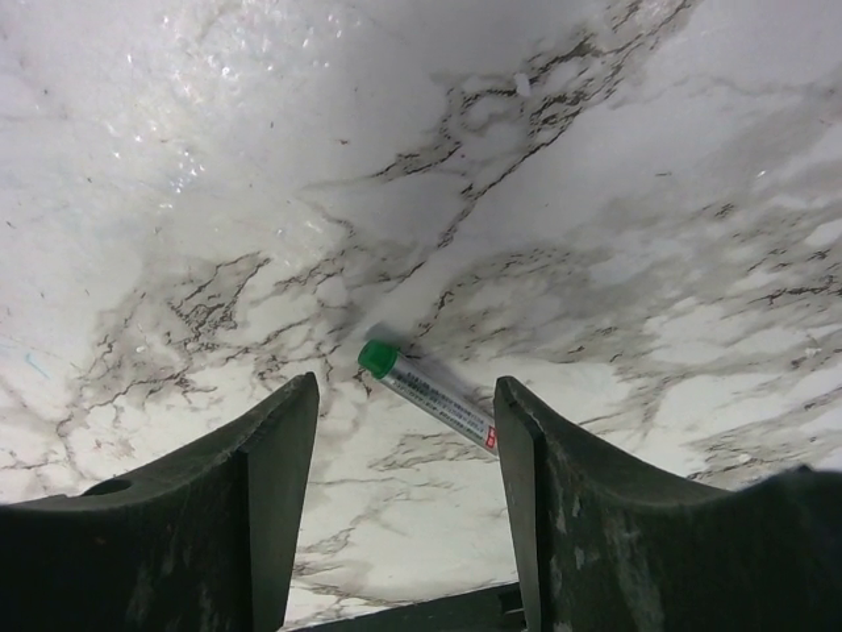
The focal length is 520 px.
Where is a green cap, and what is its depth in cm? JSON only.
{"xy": [378, 356], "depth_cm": 15.5}
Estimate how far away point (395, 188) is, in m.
0.124
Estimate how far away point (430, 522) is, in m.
0.225
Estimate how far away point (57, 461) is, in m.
0.217
